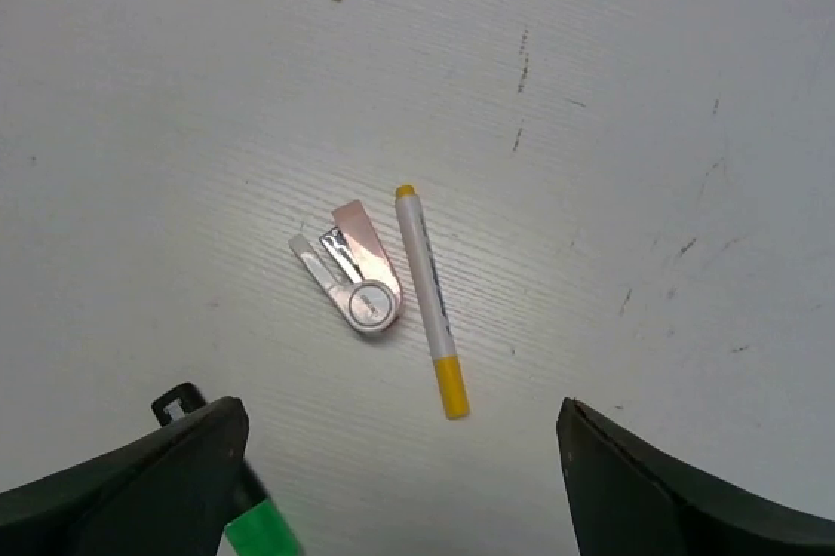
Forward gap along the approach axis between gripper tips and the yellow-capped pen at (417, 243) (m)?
0.150 m

